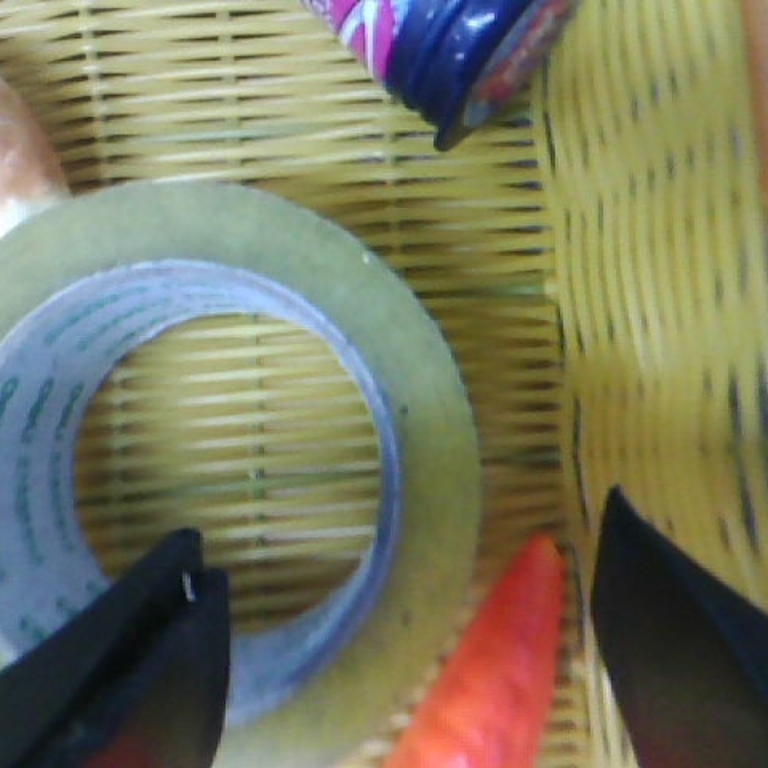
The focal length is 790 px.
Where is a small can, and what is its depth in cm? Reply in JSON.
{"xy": [453, 60], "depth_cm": 15.7}
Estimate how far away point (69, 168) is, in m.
0.196
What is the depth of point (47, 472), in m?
0.175
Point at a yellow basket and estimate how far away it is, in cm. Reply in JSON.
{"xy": [624, 255], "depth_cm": 16.6}
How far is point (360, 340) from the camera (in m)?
0.143
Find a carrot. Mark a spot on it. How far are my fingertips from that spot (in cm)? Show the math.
Where the fingertips would meet: at (410, 581), depth ≈ 11.7 cm
Carrot: at (482, 716), depth ≈ 15.9 cm
Ahead = object depth - fingertip depth = 15.9 - 11.7 = 4.2 cm
Right of the fingertips ≈ 1.5 cm
Down from the fingertips ≈ 3.8 cm
Total distance = sqrt(ahead^2 + right^2 + down^2) = sqrt(4.2^2 + 1.5^2 + 3.8^2) = 5.9 cm
